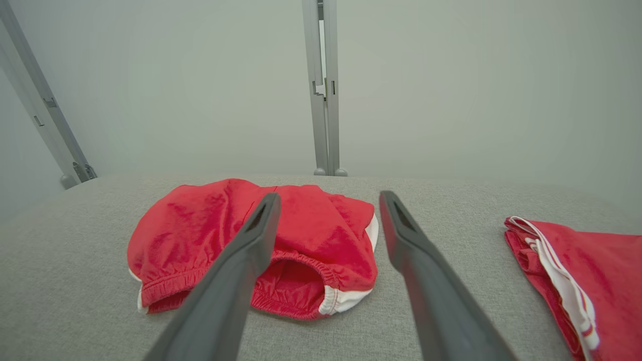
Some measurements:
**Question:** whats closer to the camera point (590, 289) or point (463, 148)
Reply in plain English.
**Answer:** Of point (590, 289) and point (463, 148), the shallower in depth is point (590, 289).

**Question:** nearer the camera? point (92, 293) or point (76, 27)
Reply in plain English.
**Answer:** The nearer to the camera, of point (92, 293) and point (76, 27), is point (92, 293).

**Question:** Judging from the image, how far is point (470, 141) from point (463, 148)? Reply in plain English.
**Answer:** The distance separating point (470, 141) and point (463, 148) is roughly 2.4 centimeters.

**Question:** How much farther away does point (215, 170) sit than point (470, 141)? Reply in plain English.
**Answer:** From the viewpoint, point (215, 170) is farther than point (470, 141) by approximately 21.0 centimeters.

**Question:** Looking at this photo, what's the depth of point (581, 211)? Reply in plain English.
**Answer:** The z-distance from the camera to point (581, 211) is 34.2 centimeters.

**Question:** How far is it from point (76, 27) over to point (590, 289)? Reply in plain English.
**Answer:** Point (76, 27) and point (590, 289) sit about 125.4 centimeters from each other.

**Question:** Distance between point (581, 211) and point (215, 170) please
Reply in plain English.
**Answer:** The Euclidean distance from point (581, 211) to point (215, 170) measures 92.3 centimeters.

